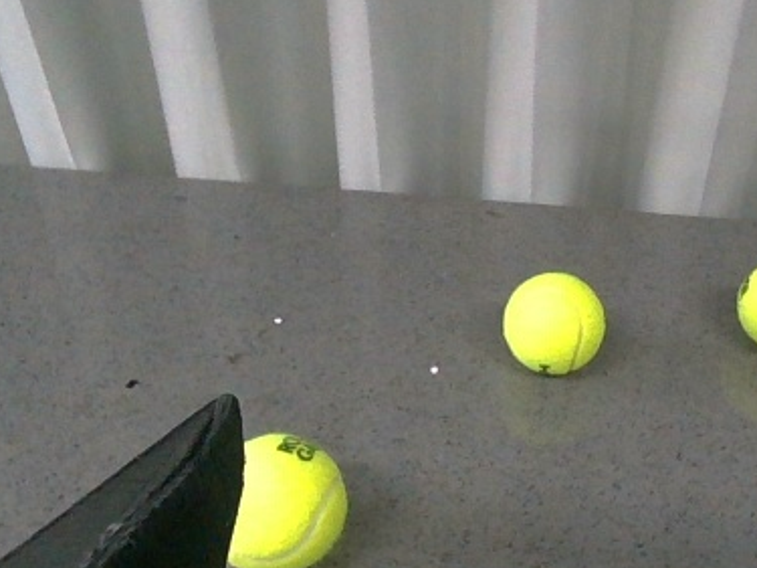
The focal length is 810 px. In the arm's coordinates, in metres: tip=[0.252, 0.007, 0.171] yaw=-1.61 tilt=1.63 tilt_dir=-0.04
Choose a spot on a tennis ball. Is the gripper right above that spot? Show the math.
Tennis ball: at (289, 506)
Where the gripper would land: below the image
Gap right in the image ≈ -0.094 m
Gap up in the image ≈ 0.198 m
Image right, in the arm's axes = (cos(yaw), sin(yaw)) = (cos(-1.61), sin(-1.61)) = (-0.039, -0.999)
Image up, in the arm's axes = (-sin(yaw), cos(yaw)) = (0.999, -0.039)
Move = gap right × image right + gap up × image up = -0.094 × (-0.039, -0.999) + 0.198 × (0.999, -0.039) = (0.201, 0.086) m
Goal = tip + move = (0.252, 0.007) + (0.201, 0.086) = (0.453, 0.093) m
Distance to move = √(0.201² + 0.086²) = 0.219 m
Lined up (within 0.02 m)? 0.219 ≥ 0.02, so no
